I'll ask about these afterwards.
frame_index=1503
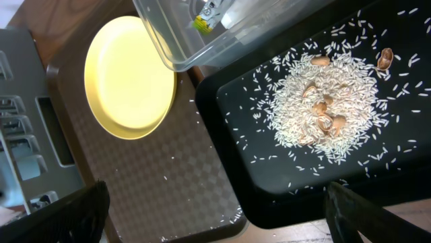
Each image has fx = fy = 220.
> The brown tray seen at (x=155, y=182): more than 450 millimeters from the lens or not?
no
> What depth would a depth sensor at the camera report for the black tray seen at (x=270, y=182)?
approx. 274 millimeters
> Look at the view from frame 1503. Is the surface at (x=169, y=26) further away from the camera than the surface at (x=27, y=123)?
no
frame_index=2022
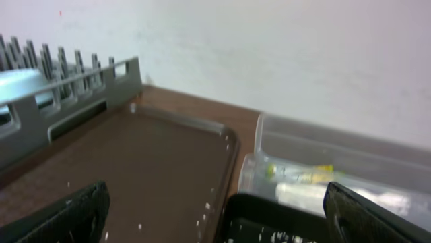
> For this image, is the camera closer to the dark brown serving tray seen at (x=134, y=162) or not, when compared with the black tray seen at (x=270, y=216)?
no
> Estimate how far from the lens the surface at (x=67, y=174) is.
approx. 324 millimeters
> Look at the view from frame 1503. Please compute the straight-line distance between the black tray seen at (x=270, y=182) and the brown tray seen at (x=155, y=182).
approx. 186 millimeters
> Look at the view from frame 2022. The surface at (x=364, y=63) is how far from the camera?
approx. 492 millimeters
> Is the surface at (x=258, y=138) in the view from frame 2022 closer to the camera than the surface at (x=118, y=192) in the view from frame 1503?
yes
